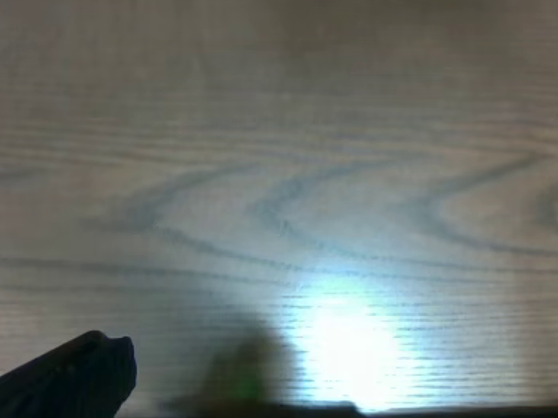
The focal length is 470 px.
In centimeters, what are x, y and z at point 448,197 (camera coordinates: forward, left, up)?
(33.5, -12.4, 0.8)

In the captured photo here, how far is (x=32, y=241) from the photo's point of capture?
369 millimetres

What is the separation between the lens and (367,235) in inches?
13.58

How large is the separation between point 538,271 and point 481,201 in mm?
72

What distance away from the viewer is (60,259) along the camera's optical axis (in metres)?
0.369

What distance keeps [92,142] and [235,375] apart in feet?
0.653

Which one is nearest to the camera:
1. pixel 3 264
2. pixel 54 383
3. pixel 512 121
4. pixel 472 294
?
pixel 54 383

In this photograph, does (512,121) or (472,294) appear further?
(472,294)

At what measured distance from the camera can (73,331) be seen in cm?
37.7

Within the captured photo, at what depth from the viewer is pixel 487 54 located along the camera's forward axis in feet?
1.040

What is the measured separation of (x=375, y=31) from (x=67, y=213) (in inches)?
9.99

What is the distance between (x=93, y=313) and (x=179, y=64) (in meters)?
0.192

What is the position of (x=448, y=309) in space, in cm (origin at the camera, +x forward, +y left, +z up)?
(34.7, -12.8, -7.7)

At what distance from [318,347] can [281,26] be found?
0.772 ft

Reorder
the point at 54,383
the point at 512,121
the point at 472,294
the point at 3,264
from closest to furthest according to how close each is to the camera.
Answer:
the point at 54,383
the point at 512,121
the point at 472,294
the point at 3,264

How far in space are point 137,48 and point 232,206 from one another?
12.6cm

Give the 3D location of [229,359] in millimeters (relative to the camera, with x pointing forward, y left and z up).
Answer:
(369, 36, -113)

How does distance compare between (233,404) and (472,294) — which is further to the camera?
(233,404)

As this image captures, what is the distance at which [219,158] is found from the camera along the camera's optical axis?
347mm

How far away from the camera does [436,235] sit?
1.115 ft

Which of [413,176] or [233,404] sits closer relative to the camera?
[413,176]

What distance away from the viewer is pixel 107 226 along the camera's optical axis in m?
0.362

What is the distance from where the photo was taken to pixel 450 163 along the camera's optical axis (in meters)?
0.331
